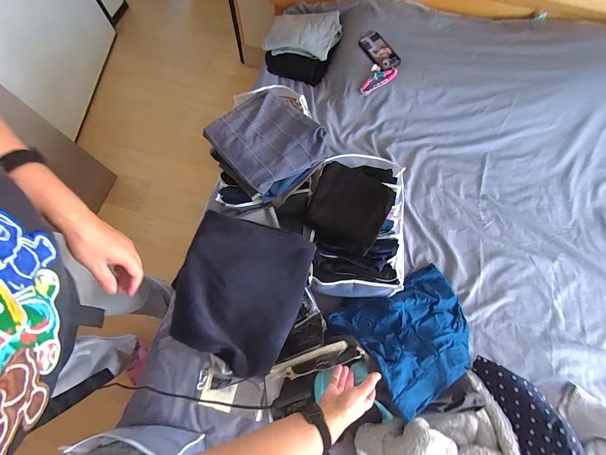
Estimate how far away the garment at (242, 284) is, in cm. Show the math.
Endpoints: (300, 234), (236, 376)
True size ≈ 31.0 cm
Apparent size = √((300 - 236)² + (376 - 234)²) = 156 px
Focal length ≈ 270 px
Distance = focal length · true size / apparent size = 270 · 31.0 / 156 = 53.7 cm
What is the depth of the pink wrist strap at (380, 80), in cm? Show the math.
Endpoints: (359, 91), (397, 69)
True size ≈ 16.0 cm
Apparent size = √((397 - 359)² + (91 - 69)²) = 44 px
Distance = focal length · true size / apparent size = 270 · 16.0 / 44 = 98.2 cm
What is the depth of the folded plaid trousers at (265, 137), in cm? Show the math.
Endpoints: (233, 173), (315, 120)
True size ≈ 26.4 cm
Apparent size = √((315 - 233)² + (173 - 120)²) = 98 px
Distance = focal length · true size / apparent size = 270 · 26.4 / 98 = 72.7 cm
